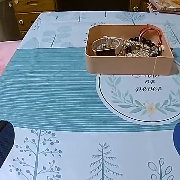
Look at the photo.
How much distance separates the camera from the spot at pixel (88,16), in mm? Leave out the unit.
572

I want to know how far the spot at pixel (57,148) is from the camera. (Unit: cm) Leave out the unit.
29.0

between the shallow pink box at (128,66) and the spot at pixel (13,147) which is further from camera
shallow pink box at (128,66)

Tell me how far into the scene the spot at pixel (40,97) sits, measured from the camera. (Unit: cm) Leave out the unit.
36.3

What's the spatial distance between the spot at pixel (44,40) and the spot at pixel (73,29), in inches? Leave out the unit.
3.6

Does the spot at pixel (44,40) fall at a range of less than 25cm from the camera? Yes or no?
No

